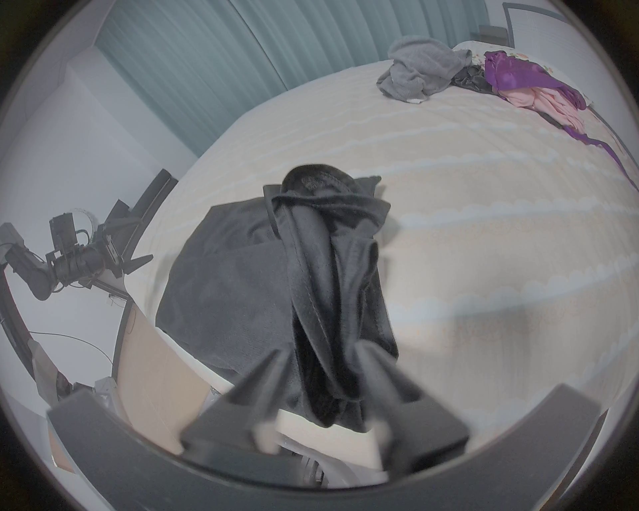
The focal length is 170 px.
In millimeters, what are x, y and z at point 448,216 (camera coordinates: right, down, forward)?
(111, -34, 124)

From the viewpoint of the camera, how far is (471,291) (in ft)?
0.305

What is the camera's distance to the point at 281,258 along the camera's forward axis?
178 mm

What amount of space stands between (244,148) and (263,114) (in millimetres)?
422

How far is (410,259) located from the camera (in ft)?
0.403

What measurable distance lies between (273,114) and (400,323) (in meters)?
0.807

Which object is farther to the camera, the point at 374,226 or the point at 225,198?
the point at 225,198

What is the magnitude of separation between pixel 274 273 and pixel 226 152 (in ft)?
2.007

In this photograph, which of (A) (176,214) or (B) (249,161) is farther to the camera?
(A) (176,214)

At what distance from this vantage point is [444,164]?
0.147 m

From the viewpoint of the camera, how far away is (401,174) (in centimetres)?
16.4

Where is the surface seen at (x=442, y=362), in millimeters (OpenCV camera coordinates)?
(75, 65, 81)

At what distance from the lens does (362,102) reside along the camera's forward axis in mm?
294

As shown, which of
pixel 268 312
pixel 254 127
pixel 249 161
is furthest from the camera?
pixel 254 127

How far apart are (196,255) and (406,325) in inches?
11.81

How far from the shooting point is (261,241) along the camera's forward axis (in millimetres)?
204

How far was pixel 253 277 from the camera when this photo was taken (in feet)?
0.604

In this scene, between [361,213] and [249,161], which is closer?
[361,213]

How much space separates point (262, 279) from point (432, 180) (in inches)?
8.03

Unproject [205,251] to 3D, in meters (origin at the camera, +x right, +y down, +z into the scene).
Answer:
(-0.171, -0.007, 0.231)

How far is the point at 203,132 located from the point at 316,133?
88.52 inches

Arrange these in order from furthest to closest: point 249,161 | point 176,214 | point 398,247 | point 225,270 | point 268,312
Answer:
point 176,214, point 249,161, point 225,270, point 268,312, point 398,247

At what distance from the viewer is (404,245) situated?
0.426ft
